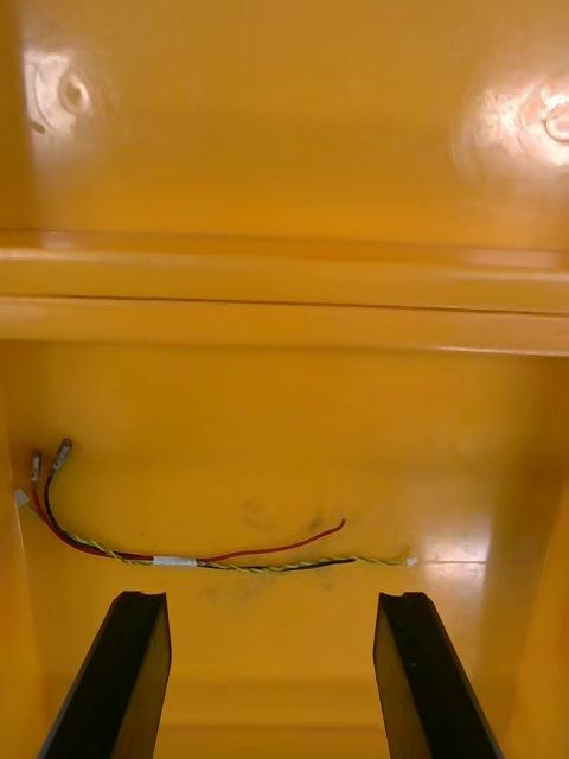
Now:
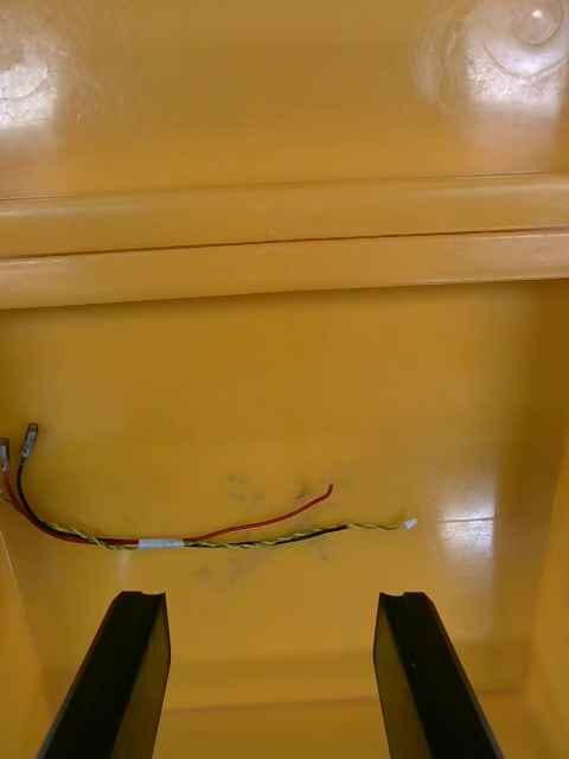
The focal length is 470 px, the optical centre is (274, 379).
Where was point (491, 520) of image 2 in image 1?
[486, 563]
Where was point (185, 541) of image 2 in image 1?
[198, 561]
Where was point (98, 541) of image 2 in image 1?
[115, 554]
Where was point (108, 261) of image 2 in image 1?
[174, 309]
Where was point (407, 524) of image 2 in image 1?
[408, 562]
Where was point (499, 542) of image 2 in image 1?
[493, 585]
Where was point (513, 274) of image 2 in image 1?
[533, 351]
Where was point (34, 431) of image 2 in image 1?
[68, 445]
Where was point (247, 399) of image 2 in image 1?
[271, 432]
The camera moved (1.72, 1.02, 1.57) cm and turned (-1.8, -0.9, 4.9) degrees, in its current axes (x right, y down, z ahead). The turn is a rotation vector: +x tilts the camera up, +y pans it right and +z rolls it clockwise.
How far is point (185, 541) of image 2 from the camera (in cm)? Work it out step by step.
In image 1: (198, 561)
Lens distortion: small
Corrected for the turn = (198, 561) rotated by (1.8, 0.9, -4.9) degrees = (221, 549)
Shift in x = 221 - 185 = 36 px
Pixels from centre = 221 - 274 = -53 px
Depth = (focal length · move right - pixels from centre · move ahead) / shift = (470 · 1.72 - (-53) · 1.57) / 36 = (808.4 - (-83.21)) / 36 = 891.61 / 36 = 24.8 cm
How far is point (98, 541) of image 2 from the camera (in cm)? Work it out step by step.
In image 1: (115, 554)
Lens distortion: small
Corrected for the turn = (115, 554) rotated by (1.8, 0.9, -4.9) degrees = (140, 549)
Shift in x = 140 - 98 = 42 px
Pixels from centre = 140 - 274 = -134 px
Depth = (focal length · move right - pixels from centre · move ahead) / shift = (470 · 1.72 - (-134) · 1.57) / 42 = (808.4 - (-210.38)) / 42 = 1018.78 / 42 = 24.3 cm
